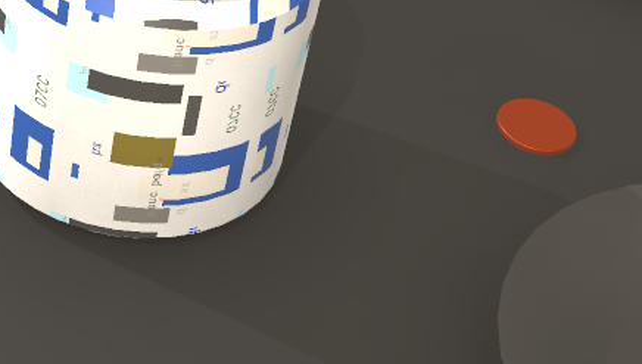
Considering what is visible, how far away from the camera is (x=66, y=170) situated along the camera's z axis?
1.447 feet

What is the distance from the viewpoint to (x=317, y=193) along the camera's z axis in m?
0.49

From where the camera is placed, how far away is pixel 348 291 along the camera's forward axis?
1.518 feet

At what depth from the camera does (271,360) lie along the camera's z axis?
438mm

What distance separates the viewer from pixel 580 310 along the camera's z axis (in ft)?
1.51
